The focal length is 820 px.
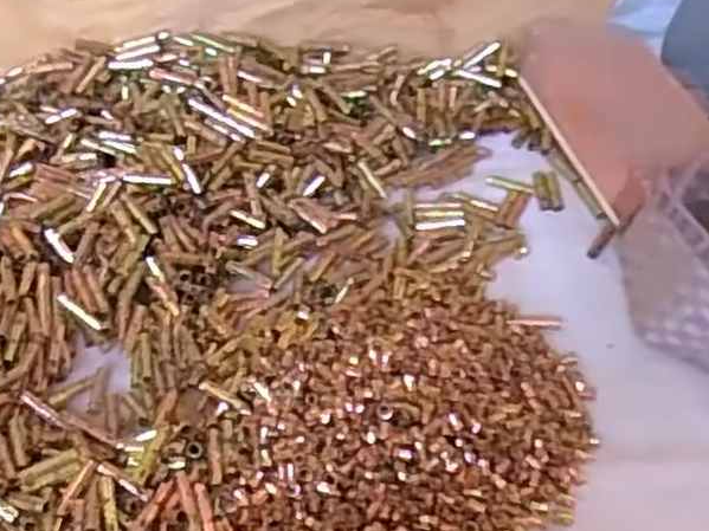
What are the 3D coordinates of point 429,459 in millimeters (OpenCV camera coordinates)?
(45, 122, 520)

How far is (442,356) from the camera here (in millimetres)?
563

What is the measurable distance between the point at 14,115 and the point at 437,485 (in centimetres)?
50.2

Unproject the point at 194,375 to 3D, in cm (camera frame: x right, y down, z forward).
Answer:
(-11.6, 8.0, 57.6)

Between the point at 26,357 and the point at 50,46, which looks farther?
the point at 50,46

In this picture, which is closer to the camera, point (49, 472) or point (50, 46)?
point (49, 472)

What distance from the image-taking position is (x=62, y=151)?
702 millimetres

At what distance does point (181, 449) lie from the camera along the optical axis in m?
0.515

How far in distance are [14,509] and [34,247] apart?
218 millimetres

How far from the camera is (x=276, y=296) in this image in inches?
25.59

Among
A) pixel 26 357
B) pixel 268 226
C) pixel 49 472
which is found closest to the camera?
pixel 49 472

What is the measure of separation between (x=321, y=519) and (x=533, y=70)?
50.6 centimetres

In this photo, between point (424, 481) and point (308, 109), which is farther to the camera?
point (308, 109)

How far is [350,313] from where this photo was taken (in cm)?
60.0

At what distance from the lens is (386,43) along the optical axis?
0.809 metres

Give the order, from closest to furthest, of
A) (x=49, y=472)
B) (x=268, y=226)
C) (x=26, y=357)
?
(x=49, y=472), (x=26, y=357), (x=268, y=226)

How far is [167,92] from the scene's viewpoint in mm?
722

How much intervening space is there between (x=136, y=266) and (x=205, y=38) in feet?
0.804

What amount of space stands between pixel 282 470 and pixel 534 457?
16.3 centimetres

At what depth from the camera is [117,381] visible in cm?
58.2

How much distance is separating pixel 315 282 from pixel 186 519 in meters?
0.235

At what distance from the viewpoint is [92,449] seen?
51.1 cm

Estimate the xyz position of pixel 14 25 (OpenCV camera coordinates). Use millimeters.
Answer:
(-305, -215, 710)
